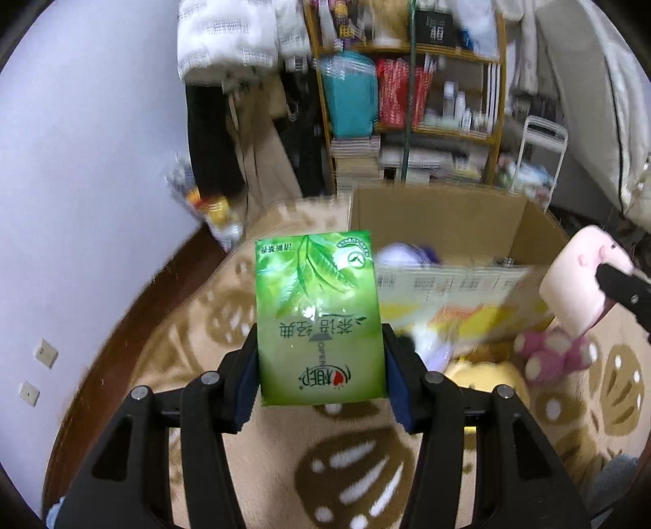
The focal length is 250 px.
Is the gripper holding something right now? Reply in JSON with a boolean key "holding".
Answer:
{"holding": true}
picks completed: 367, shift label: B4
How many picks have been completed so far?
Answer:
367 picks have been completed.
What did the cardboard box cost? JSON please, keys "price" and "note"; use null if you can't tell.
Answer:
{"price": null, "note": "can't tell the price from a photo"}
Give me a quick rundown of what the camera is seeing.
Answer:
Black gripper jaws are holding up a green packet with leaf artwork above a patterned tan blanket. Behind it are an open cardboard box, some soft toys and a cluttered shelf. A pale wall with two small white plates is on the left.
Can you tell how far the green tissue pack at [320, 318] is from the camera? (Unit: mm)
Answer:
98mm.
Tell me the width of the green tissue pack at [320, 318] in the real world. (Unit: mm)
Answer:
50mm.
